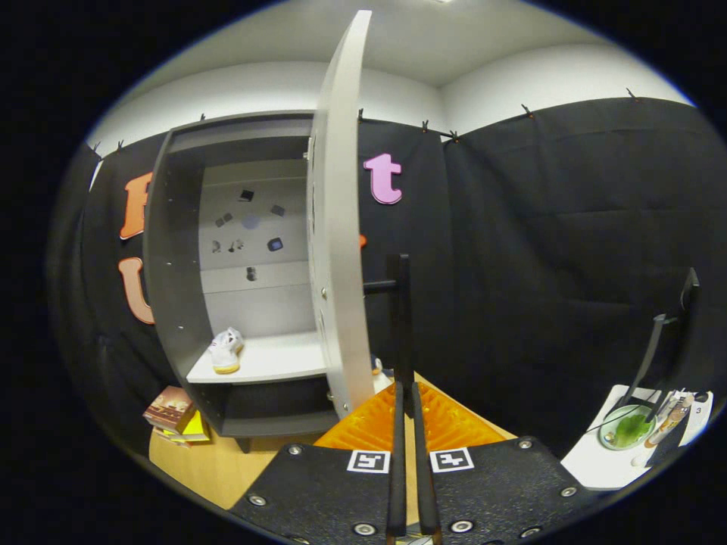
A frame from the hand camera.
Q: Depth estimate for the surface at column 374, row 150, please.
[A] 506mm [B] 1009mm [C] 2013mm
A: [B] 1009mm
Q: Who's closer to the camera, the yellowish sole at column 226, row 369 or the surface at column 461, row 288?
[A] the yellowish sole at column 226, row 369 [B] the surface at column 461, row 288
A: [A] the yellowish sole at column 226, row 369
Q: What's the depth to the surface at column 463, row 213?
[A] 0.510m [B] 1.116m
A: [B] 1.116m
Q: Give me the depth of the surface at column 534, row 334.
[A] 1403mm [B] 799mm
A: [B] 799mm
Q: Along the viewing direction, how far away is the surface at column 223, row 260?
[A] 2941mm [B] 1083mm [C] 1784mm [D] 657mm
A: [D] 657mm
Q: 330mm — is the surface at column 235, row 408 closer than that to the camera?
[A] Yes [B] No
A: [B] No
